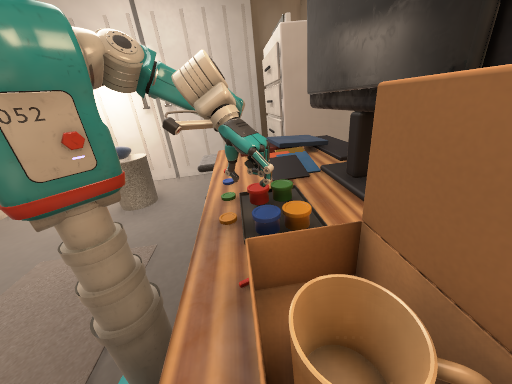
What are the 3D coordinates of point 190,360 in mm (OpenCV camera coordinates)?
(-69, 176, 219)

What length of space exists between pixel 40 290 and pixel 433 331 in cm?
201.0

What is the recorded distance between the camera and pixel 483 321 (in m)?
0.134

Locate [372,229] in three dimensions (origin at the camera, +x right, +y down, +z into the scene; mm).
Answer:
(136, 44, 245)

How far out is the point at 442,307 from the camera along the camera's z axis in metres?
0.163

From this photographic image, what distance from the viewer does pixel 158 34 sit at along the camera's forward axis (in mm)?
2554

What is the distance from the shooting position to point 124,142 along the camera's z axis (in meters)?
2.992

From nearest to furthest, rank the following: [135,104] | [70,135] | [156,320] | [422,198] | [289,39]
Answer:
[422,198], [70,135], [156,320], [289,39], [135,104]

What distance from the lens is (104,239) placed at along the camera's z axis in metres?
0.437

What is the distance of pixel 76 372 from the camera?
892 millimetres

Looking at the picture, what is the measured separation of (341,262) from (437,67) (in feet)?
0.939

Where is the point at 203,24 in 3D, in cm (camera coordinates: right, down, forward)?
(-64.5, -205.8, 256.9)

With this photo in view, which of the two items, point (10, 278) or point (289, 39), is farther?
point (10, 278)

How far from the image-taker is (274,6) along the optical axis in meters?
2.778

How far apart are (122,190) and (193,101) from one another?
237.4cm

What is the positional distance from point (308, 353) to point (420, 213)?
16.5 cm

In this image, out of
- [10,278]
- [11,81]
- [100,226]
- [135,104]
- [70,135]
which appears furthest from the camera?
[135,104]

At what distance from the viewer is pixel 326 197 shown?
52.7 cm

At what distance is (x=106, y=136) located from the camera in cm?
38.2

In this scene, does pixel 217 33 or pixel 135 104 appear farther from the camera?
pixel 135 104

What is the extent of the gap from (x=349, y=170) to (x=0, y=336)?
1846 mm

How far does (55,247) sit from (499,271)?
8.443 feet
